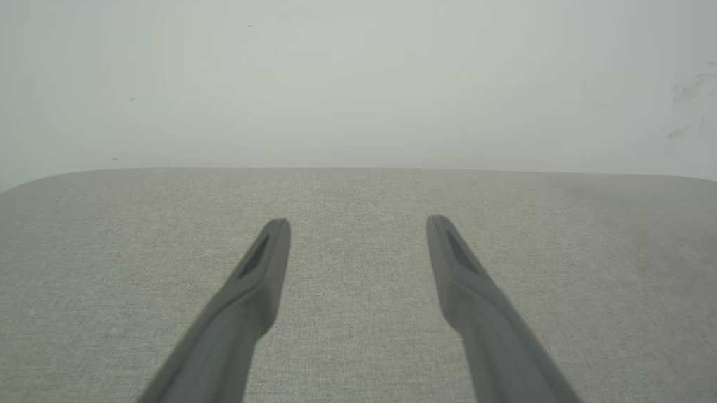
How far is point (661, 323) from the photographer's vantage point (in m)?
0.25

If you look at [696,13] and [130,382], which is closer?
[130,382]

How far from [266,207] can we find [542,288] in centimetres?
28.0

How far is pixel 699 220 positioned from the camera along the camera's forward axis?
0.39 metres

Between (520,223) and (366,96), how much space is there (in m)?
0.37

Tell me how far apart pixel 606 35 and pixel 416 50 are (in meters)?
0.35

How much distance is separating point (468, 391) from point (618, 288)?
177 mm

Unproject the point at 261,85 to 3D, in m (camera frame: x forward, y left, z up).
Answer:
(0.609, 0.168, 0.203)

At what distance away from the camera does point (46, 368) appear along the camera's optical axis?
8.42 inches

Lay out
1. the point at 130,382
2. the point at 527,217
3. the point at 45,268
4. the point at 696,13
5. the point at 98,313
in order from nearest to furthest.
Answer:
the point at 130,382, the point at 98,313, the point at 45,268, the point at 527,217, the point at 696,13

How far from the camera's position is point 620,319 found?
0.835 ft

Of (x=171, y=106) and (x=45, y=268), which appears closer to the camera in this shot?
(x=45, y=268)

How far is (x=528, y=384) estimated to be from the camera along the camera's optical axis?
0.188 feet

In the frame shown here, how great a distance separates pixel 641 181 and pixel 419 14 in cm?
44.0

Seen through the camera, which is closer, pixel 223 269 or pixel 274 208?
pixel 223 269

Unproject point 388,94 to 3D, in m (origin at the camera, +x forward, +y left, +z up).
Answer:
(0.625, -0.055, 0.195)

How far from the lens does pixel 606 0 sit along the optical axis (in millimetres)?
559

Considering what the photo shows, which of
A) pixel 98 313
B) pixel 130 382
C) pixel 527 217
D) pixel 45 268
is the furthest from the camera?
pixel 527 217

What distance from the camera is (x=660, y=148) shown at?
2.329 ft

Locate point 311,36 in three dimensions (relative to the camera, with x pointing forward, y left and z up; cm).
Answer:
(57.3, 7.7, 27.3)

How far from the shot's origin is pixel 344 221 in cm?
35.6

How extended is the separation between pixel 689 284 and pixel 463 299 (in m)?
0.35

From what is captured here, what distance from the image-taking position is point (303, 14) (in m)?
0.56
